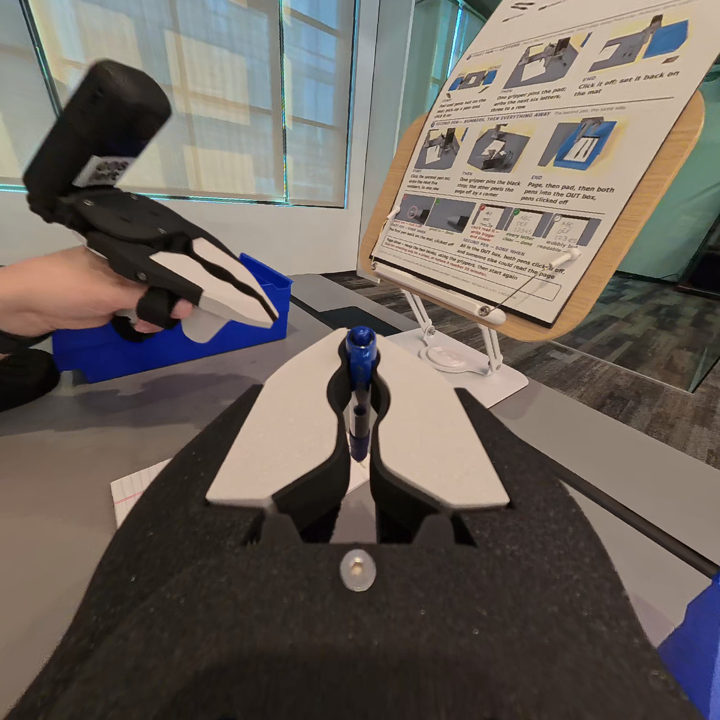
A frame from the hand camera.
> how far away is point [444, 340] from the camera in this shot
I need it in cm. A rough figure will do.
Close to 56 centimetres.
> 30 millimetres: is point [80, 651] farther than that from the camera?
yes
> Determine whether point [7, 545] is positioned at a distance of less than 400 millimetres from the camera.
yes
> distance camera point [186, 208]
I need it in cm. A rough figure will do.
245 centimetres or so.
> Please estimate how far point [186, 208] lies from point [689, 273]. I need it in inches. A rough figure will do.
I get 271 inches.
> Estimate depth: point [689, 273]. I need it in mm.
Somewhere near 4678 millimetres.
